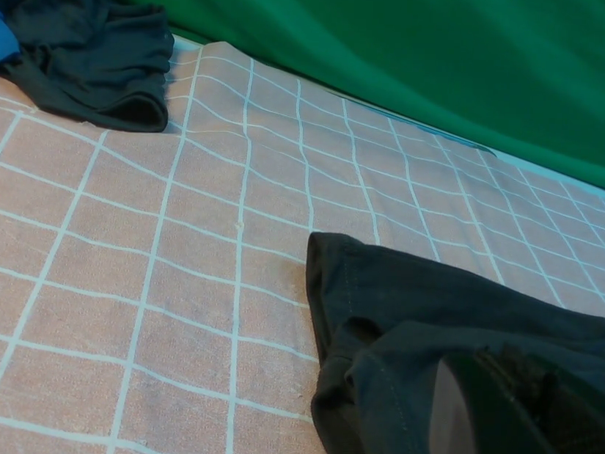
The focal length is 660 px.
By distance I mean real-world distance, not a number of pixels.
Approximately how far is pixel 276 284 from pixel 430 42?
0.375 metres

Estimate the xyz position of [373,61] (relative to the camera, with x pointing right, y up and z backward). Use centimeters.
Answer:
(6.9, 16.1, -65.9)

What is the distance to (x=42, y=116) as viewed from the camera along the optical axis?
0.414 metres

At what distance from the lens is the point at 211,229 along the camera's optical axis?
1.280 ft

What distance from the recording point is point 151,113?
0.455 meters

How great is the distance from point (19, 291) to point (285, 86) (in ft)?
1.254

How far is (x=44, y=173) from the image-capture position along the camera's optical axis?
0.367 metres

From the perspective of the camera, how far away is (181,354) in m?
0.299

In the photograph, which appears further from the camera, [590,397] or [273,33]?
[273,33]

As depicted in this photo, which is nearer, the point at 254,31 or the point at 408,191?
the point at 408,191

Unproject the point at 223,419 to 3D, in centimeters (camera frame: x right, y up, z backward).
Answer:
(-3.4, -8.2, -28.0)

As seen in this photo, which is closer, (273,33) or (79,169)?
(79,169)

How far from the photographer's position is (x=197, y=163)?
44.5cm

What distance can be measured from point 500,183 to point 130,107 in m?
0.360

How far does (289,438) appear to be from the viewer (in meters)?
0.287

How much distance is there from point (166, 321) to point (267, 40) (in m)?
0.393

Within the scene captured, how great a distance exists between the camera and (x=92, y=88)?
455mm

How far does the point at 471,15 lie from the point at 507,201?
0.179m

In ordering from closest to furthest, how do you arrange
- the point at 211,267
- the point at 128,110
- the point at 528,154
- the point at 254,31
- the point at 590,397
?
the point at 590,397 → the point at 211,267 → the point at 128,110 → the point at 254,31 → the point at 528,154

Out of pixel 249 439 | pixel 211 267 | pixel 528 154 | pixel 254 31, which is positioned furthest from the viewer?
pixel 528 154

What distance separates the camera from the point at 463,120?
2.285 feet

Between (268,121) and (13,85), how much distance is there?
0.658 ft

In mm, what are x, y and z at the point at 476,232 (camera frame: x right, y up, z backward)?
(135, -5, -534)
